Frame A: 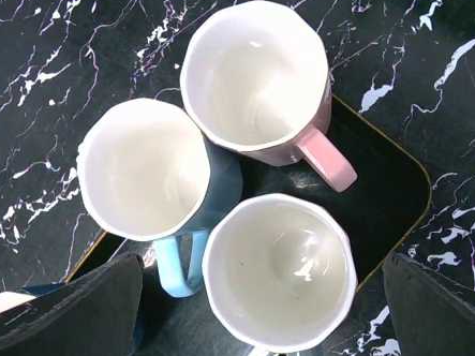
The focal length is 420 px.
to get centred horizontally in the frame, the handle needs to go left.
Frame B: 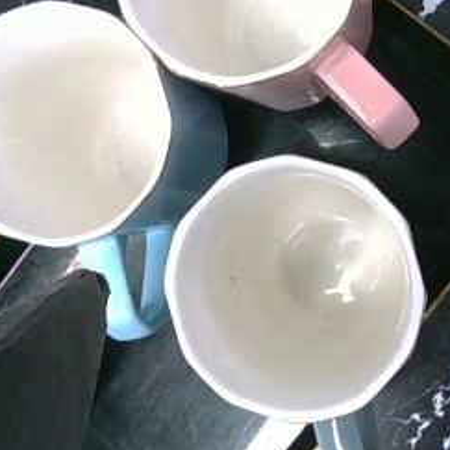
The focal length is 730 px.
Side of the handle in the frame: right.
